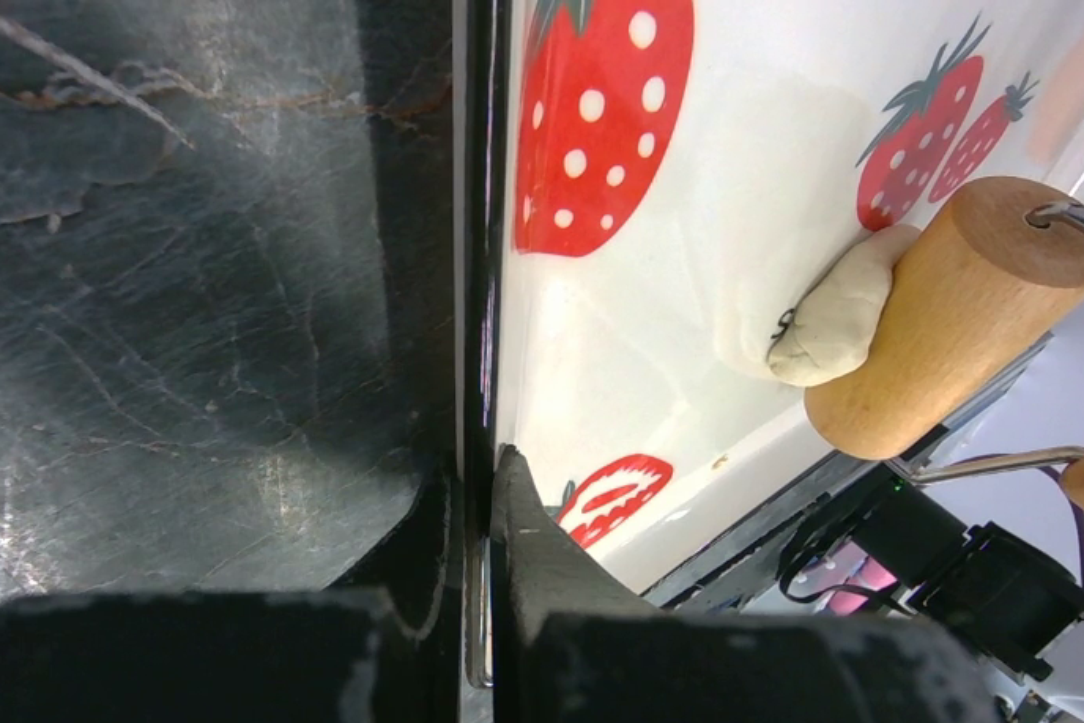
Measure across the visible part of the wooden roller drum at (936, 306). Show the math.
Physical size ≈ 4.1 cm
Edges: (898, 262), (994, 374)
Size in the image = √((994 − 898)² + (374 − 262)²) = 148 px
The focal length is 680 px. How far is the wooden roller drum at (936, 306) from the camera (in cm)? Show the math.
Depth = focal length × physical size / size in the image = 680 × 4.1 / 148 = 18.8 cm
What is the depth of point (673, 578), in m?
0.329
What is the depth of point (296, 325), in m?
0.102
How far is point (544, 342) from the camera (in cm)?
14.2
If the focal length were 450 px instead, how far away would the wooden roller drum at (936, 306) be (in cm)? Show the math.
Depth = focal length × physical size / size in the image = 450 × 4.1 / 148 = 12.5 cm
